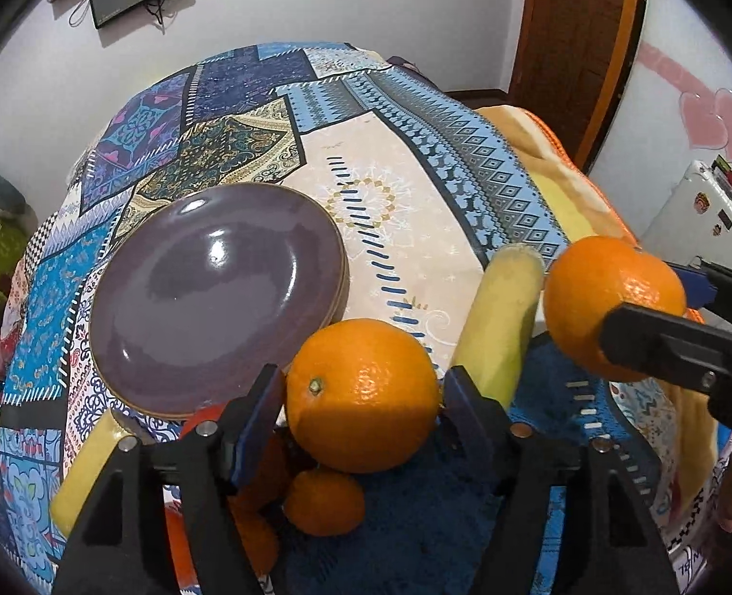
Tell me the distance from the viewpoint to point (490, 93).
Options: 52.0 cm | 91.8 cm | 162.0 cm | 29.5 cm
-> 162.0 cm
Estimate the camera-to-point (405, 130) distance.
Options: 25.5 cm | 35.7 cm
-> 25.5 cm
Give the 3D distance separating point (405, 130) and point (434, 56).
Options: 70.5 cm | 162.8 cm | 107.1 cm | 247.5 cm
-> 162.8 cm
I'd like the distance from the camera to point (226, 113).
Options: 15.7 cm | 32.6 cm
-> 32.6 cm
